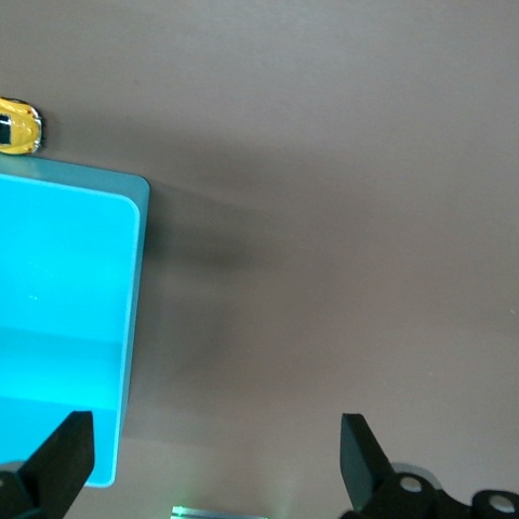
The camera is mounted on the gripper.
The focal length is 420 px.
> Sorting the image centre and the teal bin at 20,249 by x ascending, which comes first, the object or the centre?
A: the centre
B: the object
B: the object
> Tapping the teal bin at 20,249 on its right edge sends it which way, away from the centre or toward the centre of the image?
A: away from the centre
B: toward the centre
A: away from the centre
